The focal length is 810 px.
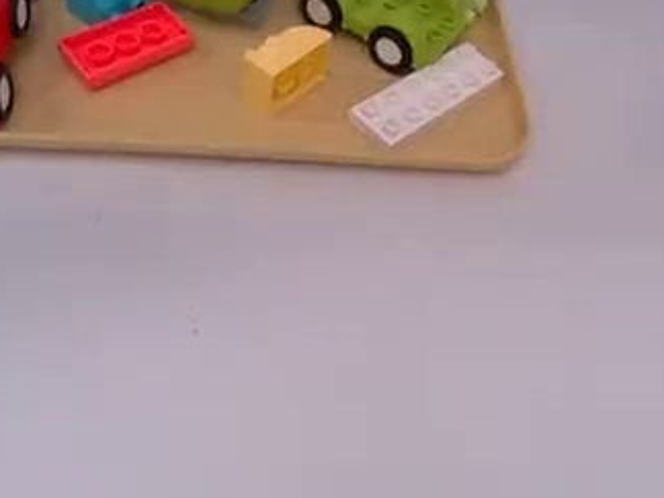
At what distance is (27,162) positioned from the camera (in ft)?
1.306

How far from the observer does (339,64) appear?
1.521ft

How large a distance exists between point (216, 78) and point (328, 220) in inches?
4.27

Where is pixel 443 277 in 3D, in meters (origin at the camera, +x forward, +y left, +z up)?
(0.392, -0.055, -0.014)

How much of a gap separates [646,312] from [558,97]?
150 mm

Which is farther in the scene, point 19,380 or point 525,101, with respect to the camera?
point 525,101

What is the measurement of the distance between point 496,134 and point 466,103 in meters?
0.025

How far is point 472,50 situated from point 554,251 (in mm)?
138

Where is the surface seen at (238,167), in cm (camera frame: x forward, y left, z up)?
(41.5, 4.7, 4.2)

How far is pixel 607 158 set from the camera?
0.455m

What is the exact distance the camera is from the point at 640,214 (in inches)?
17.08

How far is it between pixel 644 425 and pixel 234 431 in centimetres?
18.5

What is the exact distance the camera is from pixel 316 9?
0.472 meters

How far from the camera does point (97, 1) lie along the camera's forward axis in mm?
435

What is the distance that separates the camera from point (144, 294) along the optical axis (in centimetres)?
36.5

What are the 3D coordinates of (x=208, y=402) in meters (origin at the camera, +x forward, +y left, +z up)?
(0.340, 0.052, -0.064)

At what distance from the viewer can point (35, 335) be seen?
348 millimetres

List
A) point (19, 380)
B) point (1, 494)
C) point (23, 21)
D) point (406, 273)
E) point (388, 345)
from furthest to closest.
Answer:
point (23, 21) → point (406, 273) → point (388, 345) → point (19, 380) → point (1, 494)

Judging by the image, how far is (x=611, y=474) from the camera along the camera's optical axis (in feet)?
1.130

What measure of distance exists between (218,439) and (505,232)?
0.181 meters

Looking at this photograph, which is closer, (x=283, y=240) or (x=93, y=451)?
(x=93, y=451)

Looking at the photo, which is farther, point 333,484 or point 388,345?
point 388,345

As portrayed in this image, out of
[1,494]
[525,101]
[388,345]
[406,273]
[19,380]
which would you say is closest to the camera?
[1,494]
